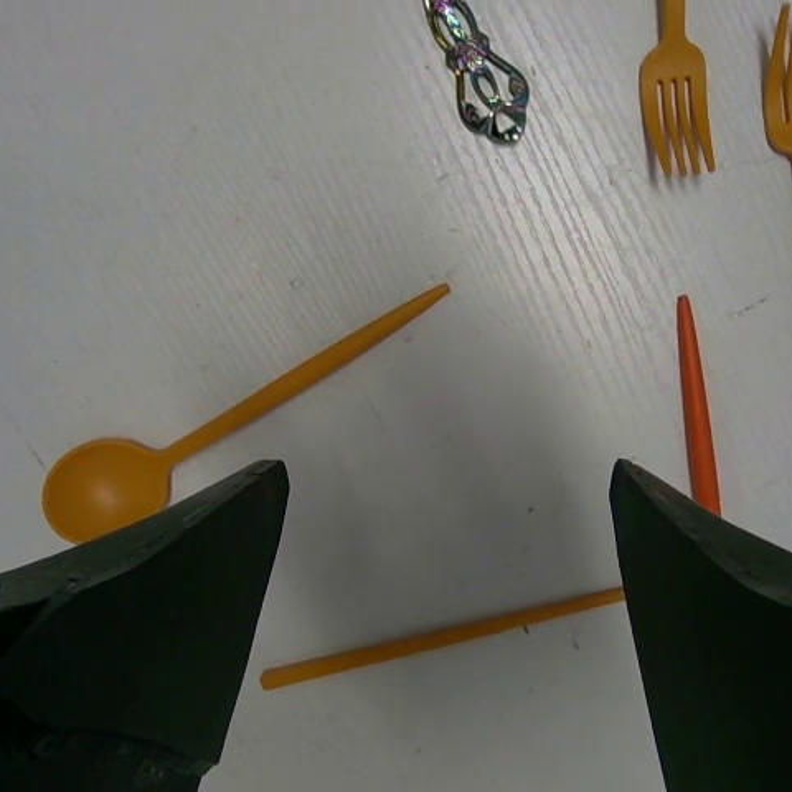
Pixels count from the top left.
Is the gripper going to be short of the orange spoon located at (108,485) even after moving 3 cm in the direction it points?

Yep.

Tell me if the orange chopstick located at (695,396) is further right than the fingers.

Yep.

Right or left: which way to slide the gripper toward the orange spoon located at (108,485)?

left

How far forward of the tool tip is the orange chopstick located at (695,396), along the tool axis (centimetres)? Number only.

7.5

